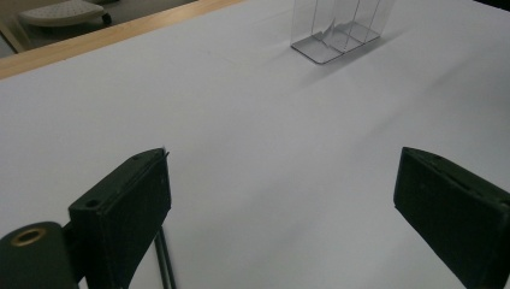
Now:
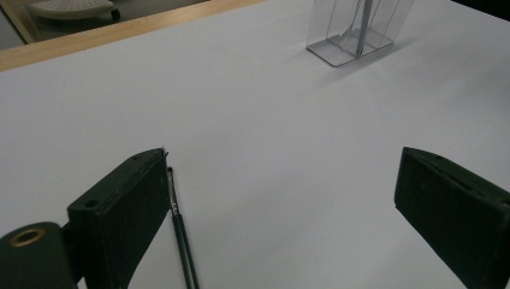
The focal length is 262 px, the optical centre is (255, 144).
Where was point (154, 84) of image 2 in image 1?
[136, 91]
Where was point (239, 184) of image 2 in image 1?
[223, 191]
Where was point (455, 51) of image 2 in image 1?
[443, 41]
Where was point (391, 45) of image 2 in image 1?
[377, 38]
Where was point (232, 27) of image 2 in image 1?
[216, 27]
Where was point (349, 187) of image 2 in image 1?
[335, 188]
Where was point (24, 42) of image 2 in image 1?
[15, 52]
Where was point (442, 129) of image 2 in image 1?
[430, 123]
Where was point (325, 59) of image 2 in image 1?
[310, 57]
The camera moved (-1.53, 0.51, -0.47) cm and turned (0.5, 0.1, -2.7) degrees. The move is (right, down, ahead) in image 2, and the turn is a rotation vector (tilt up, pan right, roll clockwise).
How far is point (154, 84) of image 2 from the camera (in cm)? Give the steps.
Same point in image 1: (136, 91)
Lens distortion: small
With the camera's turn undone = (136, 91) rotated by (-0.5, -0.1, 2.7) degrees = (138, 88)
Parallax in x = 138 - 154 = -16 px
Pixels from centre = 138 - 255 = -117 px
Depth = (focal length · move right - pixels from centre · move ahead) / parallax = (262 · (-1.53) - (-117) · (-0.47)) / (-16) = (-400.86 - 54.99) / (-16) = -455.85 / (-16) = 28.5 cm
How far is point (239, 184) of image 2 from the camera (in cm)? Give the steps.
Same point in image 1: (223, 191)
Lens distortion: small
With the camera's turn undone = (223, 191) rotated by (-0.5, -0.1, 2.7) degrees = (220, 192)
Parallax in x = 220 - 239 = -19 px
Pixels from centre = 220 - 255 = -35 px
Depth = (focal length · move right - pixels from centre · move ahead) / parallax = (262 · (-1.53) - (-35) · (-0.47)) / (-19) = (-400.86 - 16.45) / (-19) = -417.31 / (-19) = 22.0 cm
